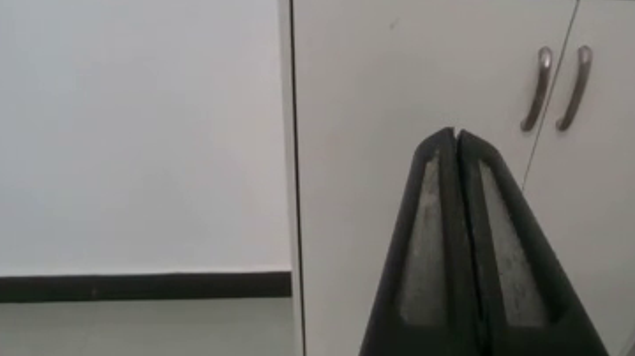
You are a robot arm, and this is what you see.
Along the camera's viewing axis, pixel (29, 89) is 0.403 meters out.
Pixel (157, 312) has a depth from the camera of 0.522 meters.
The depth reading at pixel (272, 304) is 0.522 meters.
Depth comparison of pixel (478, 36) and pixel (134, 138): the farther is pixel (134, 138).
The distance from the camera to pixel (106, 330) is 0.515 meters.
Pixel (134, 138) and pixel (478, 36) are 0.276 meters apart.
